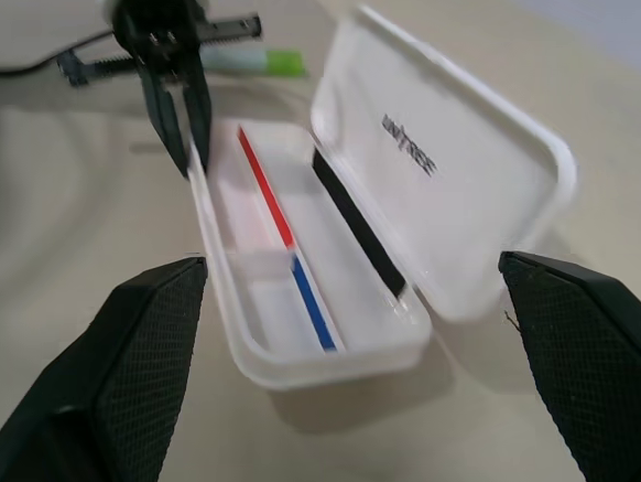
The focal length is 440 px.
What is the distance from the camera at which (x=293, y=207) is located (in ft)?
0.855

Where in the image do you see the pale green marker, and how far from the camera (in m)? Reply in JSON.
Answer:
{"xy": [251, 60], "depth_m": 0.386}

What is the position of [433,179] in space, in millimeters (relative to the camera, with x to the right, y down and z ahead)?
(55, -30, 210)

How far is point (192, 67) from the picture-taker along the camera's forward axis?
26.4 centimetres

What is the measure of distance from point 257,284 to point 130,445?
15.4cm

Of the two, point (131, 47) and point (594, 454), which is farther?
point (131, 47)

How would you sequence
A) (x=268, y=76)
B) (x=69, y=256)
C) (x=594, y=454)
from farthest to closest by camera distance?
(x=268, y=76), (x=69, y=256), (x=594, y=454)

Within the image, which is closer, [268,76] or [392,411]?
[392,411]

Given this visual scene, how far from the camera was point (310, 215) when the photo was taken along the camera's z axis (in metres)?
0.258

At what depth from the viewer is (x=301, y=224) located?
0.251 metres

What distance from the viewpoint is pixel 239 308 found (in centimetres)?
18.2

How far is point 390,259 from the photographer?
0.728 ft

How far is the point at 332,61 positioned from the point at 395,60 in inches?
2.68

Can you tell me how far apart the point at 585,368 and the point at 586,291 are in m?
0.013

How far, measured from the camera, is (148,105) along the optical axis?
26.1cm

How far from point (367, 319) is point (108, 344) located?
0.519ft

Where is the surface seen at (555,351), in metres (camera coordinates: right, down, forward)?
(0.044, 0.020, 0.080)

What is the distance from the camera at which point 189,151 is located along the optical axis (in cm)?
26.3
